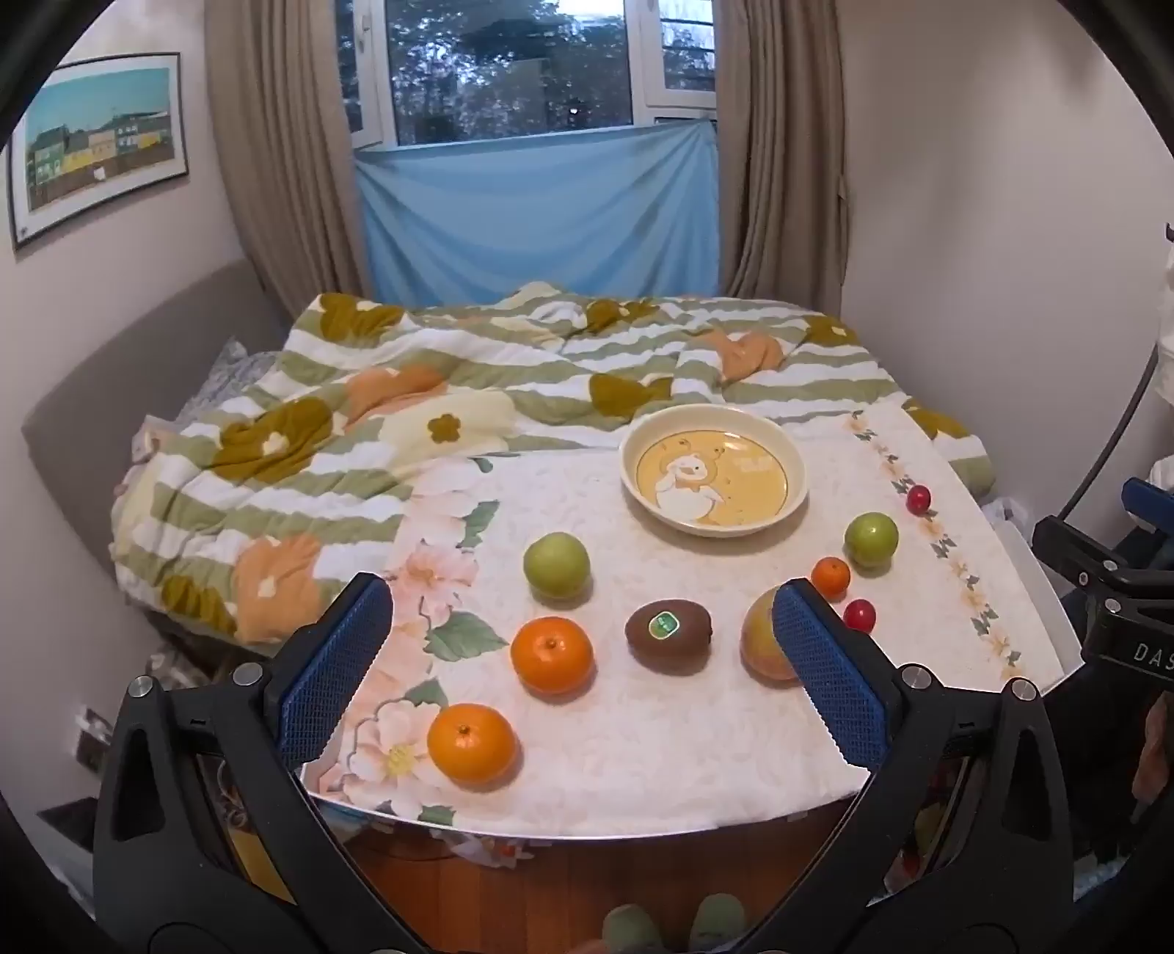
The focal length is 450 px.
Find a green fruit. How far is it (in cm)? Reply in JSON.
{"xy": [556, 564], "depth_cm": 34.9}
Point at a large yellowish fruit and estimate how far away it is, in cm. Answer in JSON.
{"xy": [764, 657], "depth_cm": 27.6}
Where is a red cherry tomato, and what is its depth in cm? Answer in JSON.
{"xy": [858, 614], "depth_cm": 29.8}
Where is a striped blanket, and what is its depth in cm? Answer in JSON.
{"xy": [323, 475], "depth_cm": 83.2}
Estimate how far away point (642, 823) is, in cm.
21.3
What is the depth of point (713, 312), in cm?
131.3
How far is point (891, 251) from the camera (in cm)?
102.6
